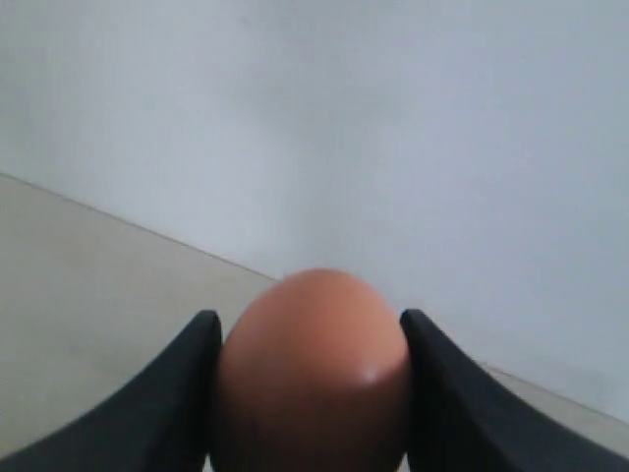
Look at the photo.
the point at (87, 355) distance from lens: 45.7cm
farther from lens, the point at (115, 278) or the point at (394, 124): The point at (115, 278)
camera depth of the point at (108, 87): 55.2cm
the point at (390, 126) camera depth: 42.4cm
